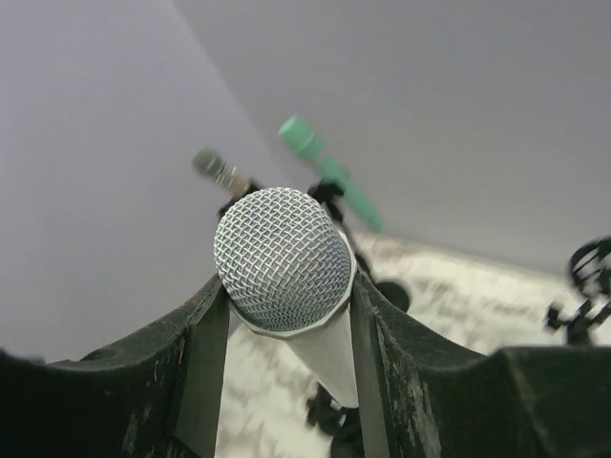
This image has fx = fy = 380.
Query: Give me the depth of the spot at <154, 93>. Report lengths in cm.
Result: 77.3
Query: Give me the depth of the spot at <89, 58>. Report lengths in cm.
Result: 69.0
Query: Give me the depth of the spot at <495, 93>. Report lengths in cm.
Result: 48.7
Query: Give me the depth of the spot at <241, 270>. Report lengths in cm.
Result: 12.8
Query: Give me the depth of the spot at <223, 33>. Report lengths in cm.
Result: 75.6
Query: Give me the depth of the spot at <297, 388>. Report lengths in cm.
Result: 73.3
